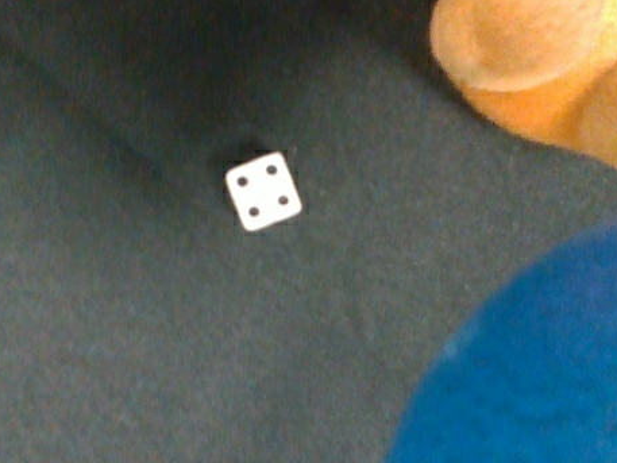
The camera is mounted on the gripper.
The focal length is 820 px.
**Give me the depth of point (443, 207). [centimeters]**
Maybe 23.0 cm.

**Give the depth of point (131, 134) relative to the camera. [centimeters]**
23.2 cm, roughly.

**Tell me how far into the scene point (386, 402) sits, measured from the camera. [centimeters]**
Roughly 22.8 cm from the viewpoint.

